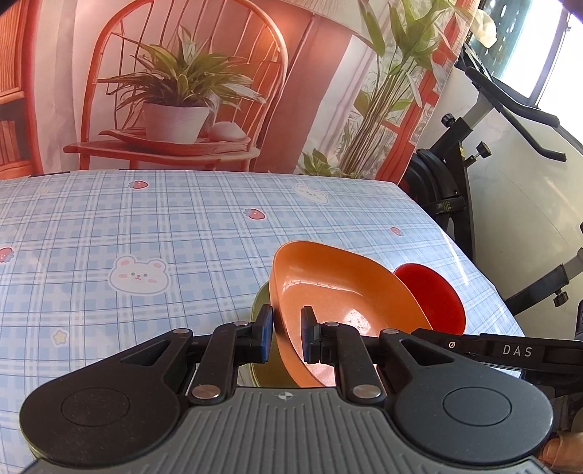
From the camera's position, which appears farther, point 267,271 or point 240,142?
point 240,142

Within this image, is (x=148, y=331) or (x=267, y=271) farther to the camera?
(x=267, y=271)

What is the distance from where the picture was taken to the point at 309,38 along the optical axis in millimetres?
421

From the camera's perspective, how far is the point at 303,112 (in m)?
0.564

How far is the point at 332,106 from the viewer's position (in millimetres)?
573

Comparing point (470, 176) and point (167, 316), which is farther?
point (470, 176)

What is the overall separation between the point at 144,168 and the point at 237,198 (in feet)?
0.915

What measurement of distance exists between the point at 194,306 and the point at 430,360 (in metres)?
0.214

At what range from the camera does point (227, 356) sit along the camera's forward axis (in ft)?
0.249

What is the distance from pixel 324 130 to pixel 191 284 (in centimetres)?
52.0

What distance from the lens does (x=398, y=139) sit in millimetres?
705

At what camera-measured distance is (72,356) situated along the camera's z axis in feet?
0.517

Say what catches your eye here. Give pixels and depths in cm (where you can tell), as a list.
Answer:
- table (145, 232): 28.1 cm
- olive green plate (262, 296)
- exercise bike (460, 176): 71.8 cm
- printed backdrop (182, 83): 40.8 cm
- orange plate (339, 302)

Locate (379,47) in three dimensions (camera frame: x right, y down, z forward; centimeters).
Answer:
(21.2, -44.9, 47.6)

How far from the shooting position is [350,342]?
87 mm

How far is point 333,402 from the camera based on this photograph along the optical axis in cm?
5.5

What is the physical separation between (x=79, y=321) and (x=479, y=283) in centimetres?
62.5

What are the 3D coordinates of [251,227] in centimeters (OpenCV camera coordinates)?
(-4.5, -2.2, 34.7)
